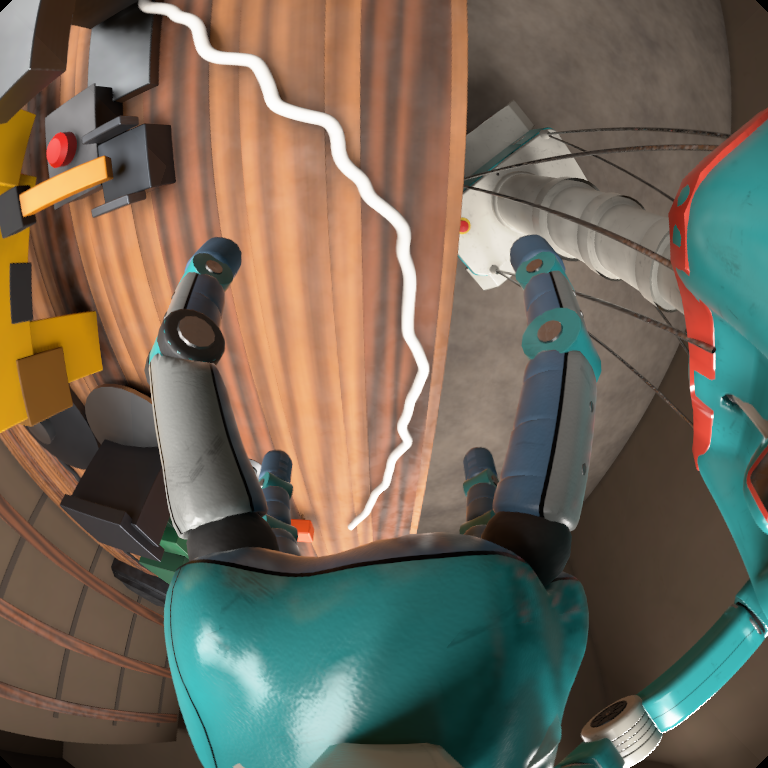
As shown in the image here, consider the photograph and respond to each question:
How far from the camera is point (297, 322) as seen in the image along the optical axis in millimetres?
364

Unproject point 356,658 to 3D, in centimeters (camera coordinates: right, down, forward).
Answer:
(-0.3, 2.6, 2.3)

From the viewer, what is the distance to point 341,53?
0.611 ft

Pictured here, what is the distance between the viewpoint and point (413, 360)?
1.317ft

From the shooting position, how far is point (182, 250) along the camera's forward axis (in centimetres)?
29.8

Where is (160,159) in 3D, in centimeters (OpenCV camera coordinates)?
(-22.4, -22.5, 21.1)

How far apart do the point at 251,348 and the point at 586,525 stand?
9.096 feet

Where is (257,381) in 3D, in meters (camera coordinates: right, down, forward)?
(-0.173, -0.003, 0.418)

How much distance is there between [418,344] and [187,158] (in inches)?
13.43

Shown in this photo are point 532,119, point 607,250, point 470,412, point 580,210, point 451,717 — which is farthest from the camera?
point 470,412

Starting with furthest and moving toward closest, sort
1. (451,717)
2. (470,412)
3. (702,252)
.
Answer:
1. (470,412)
2. (702,252)
3. (451,717)

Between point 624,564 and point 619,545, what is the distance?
15.1cm

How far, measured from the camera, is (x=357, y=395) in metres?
0.437

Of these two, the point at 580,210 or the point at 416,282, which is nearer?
the point at 416,282

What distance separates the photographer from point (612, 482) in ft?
6.072

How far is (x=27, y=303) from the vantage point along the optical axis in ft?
0.645

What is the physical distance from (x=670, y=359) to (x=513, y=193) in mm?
1555

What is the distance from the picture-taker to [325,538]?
70.3 cm

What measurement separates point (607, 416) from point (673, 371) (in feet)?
1.648

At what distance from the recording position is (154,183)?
21.4 cm

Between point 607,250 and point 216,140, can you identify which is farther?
point 607,250

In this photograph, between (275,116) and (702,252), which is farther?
(275,116)

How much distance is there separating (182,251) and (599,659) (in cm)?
319.9
